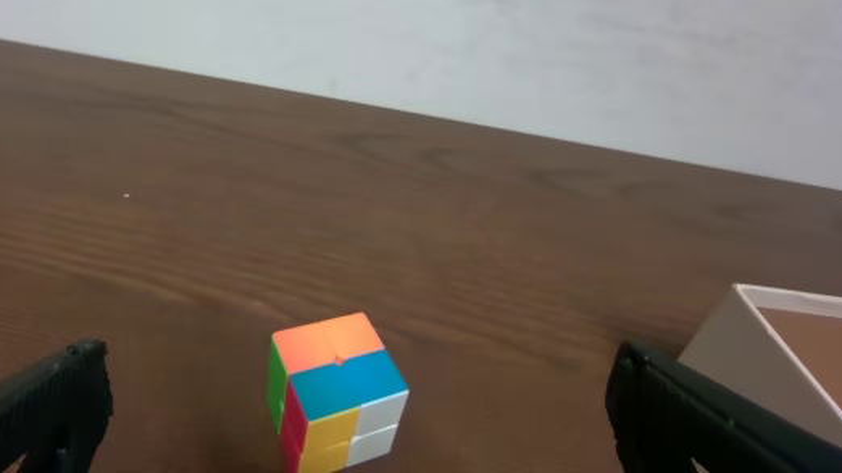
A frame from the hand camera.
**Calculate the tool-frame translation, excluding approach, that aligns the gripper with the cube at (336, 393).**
Left 0.6 centimeters; down 10.6 centimeters

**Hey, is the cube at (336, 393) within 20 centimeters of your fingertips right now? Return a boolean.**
True

